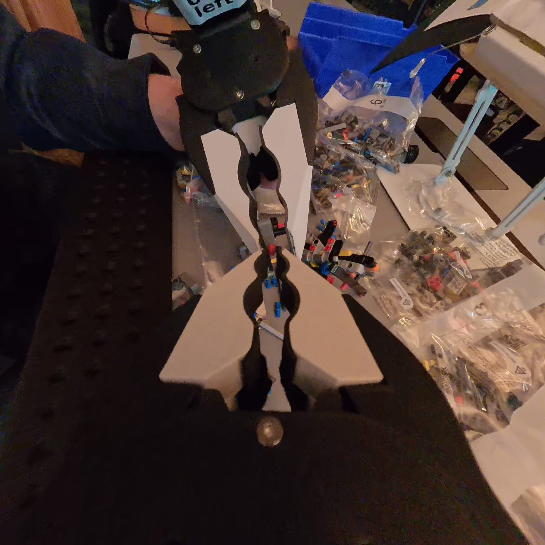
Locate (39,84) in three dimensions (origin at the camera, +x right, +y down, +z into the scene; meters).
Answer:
(-0.235, -0.189, 0.230)

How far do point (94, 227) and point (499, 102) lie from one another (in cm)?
296.2

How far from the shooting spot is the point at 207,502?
0.040 metres

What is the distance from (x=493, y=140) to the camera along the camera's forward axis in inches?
69.00

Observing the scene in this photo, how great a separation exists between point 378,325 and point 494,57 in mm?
372

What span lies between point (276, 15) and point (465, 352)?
0.902 metres

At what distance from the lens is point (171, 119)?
245mm

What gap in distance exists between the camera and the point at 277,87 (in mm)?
146

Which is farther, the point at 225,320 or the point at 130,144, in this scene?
the point at 130,144

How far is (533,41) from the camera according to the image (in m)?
0.226

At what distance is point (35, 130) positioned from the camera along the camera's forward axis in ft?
0.847

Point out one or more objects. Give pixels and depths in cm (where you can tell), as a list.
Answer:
- red pin [271, 248]
- grey connector [266, 229]: 14.9 cm
- blue bin [354, 38]
- table [203, 236]: 26.7 cm

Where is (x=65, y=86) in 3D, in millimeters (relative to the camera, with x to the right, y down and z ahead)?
(-210, -188, 231)

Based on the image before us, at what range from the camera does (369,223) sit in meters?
0.318

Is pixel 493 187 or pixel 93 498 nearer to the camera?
pixel 93 498

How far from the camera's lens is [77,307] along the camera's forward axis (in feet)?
0.614

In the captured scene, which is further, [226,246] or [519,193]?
[519,193]

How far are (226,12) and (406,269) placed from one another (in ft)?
0.950
